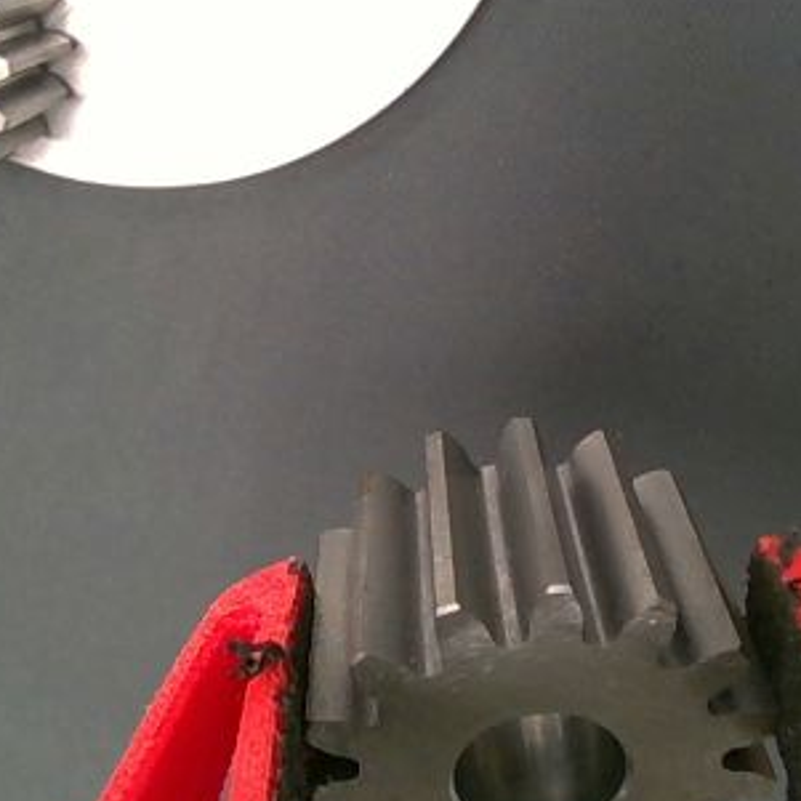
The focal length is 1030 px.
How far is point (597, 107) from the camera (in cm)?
18.2
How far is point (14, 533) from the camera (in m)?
0.220
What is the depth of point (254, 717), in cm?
7.6
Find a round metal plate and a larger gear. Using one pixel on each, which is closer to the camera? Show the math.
Round metal plate: pixel (246, 30), depth ≈ 17.1 cm
Larger gear: pixel (541, 695), depth ≈ 8.3 cm
Compare the depths: 8.3 < 17.1
Closer to the camera: larger gear
